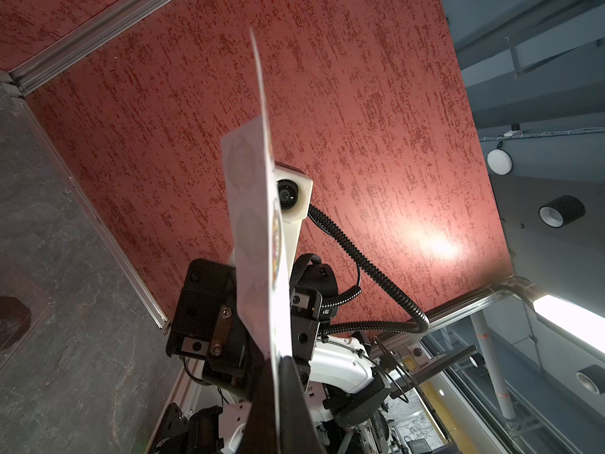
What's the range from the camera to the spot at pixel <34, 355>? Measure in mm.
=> Roughly 334mm.
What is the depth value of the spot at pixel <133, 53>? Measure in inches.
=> Roughly 21.9in.
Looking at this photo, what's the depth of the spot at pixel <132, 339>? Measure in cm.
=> Roughly 51.2cm.
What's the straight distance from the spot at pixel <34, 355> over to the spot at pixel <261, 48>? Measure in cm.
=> Roughly 68.8cm.
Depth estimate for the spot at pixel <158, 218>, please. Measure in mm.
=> Roughly 653mm.
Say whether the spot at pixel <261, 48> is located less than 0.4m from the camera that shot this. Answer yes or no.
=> No.
